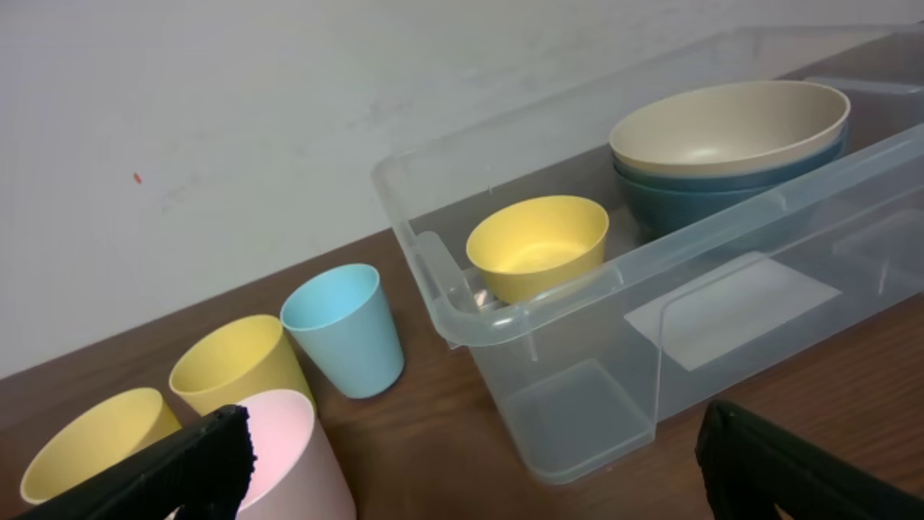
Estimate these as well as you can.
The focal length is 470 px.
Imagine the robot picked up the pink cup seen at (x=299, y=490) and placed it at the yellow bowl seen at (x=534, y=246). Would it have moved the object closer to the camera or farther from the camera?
Farther
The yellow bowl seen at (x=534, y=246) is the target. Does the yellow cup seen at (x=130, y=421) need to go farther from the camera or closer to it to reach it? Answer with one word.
Farther
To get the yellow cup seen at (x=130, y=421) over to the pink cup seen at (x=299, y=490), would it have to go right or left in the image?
Right
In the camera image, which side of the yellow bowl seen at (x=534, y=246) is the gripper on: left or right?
Left
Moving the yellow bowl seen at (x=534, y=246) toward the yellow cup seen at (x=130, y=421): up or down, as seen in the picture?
Down
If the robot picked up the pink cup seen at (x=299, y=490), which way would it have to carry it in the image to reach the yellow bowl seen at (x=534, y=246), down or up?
Up
